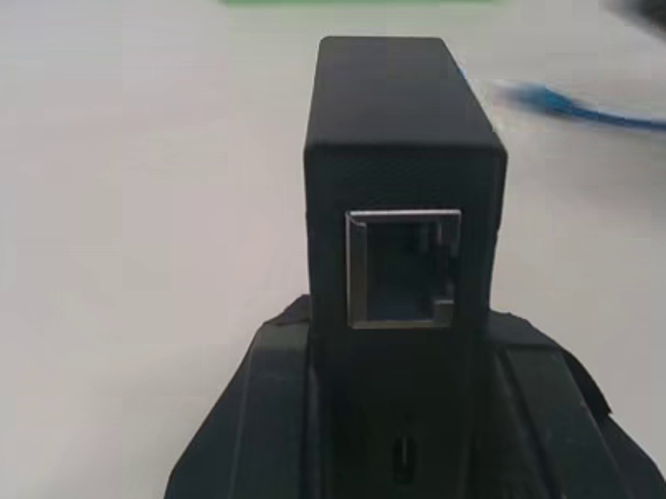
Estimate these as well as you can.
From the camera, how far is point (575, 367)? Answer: roughly 7.6 cm
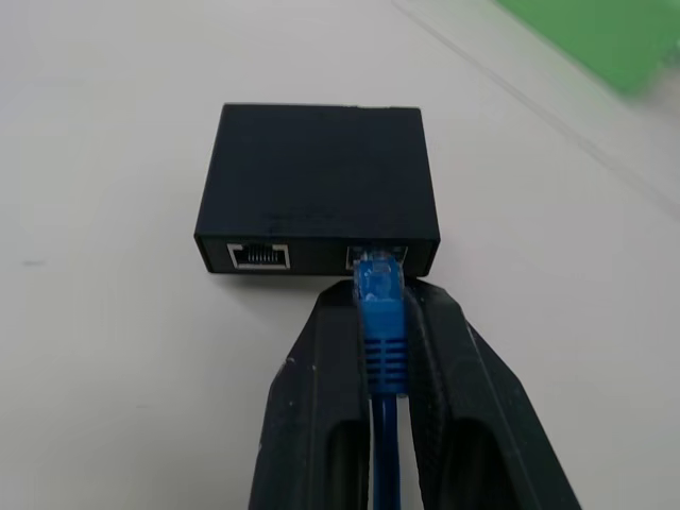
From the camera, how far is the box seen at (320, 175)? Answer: roughly 9.6 cm
